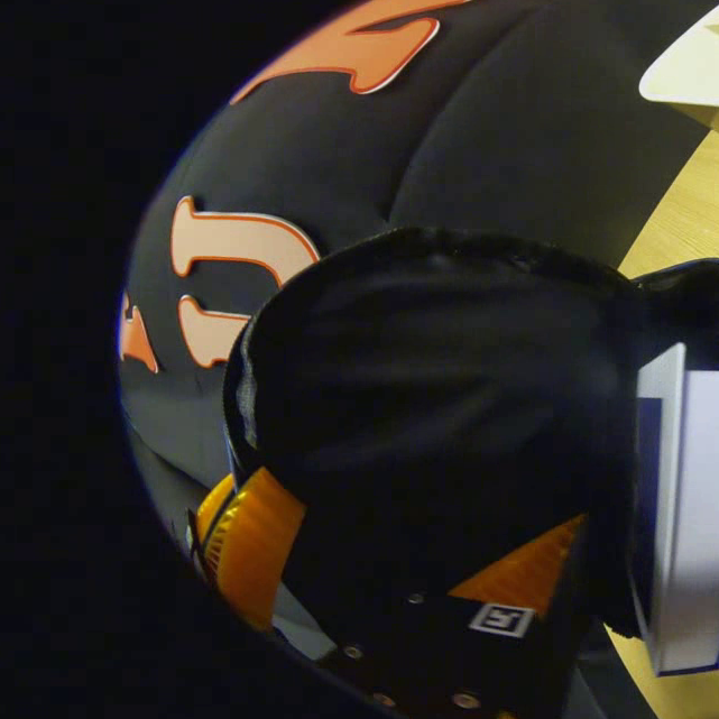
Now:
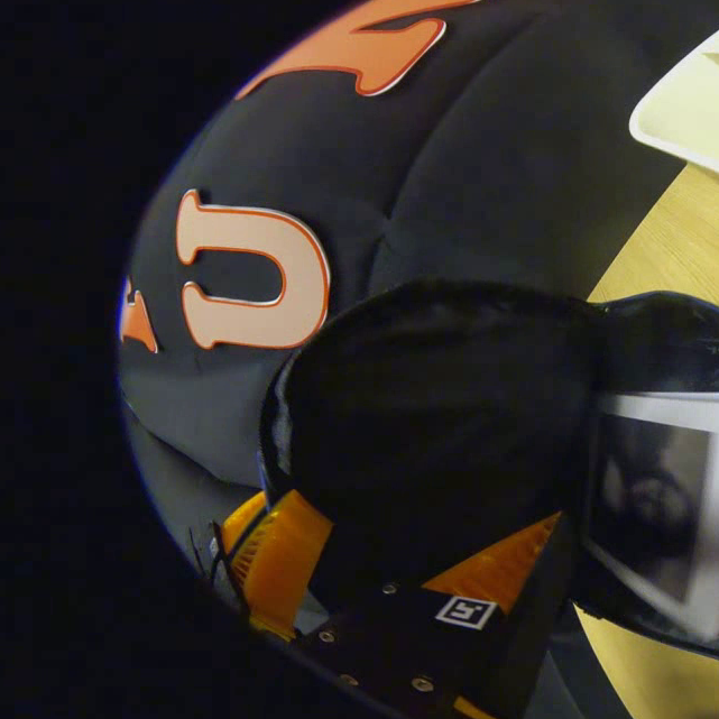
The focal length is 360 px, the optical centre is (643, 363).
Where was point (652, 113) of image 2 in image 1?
[662, 75]
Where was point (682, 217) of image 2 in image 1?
[694, 207]
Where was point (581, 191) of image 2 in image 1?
[587, 184]
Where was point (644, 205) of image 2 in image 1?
[652, 198]
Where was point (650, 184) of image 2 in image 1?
[656, 176]
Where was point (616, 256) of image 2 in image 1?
[627, 251]
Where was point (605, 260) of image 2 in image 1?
[617, 255]
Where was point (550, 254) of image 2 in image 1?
[559, 250]
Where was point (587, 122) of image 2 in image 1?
[587, 114]
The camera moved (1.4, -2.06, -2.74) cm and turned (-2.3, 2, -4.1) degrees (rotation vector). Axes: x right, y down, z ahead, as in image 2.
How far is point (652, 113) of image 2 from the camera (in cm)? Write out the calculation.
In image 1: (662, 75)
Lens distortion: too large to triangulate
Depth by eye ≈ 16.3 cm
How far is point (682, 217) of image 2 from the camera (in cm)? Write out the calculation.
In image 1: (694, 207)
Lens distortion: too large to triangulate
Depth by eye ≈ 40.0 cm
